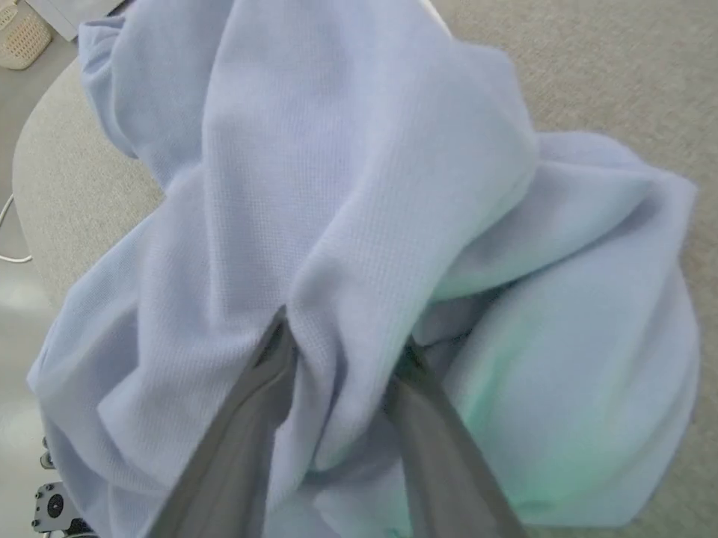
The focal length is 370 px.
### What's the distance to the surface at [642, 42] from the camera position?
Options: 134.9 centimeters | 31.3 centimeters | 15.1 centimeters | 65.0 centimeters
15.1 centimeters

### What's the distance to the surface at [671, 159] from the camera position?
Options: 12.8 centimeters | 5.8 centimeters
12.8 centimeters

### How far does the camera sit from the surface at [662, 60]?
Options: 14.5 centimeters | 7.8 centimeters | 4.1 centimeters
14.5 centimeters

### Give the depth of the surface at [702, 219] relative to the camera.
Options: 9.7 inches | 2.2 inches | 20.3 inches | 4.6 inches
4.6 inches

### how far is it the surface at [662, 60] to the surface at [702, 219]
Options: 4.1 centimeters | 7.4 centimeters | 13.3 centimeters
7.4 centimeters

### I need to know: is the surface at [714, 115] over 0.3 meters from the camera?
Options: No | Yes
No

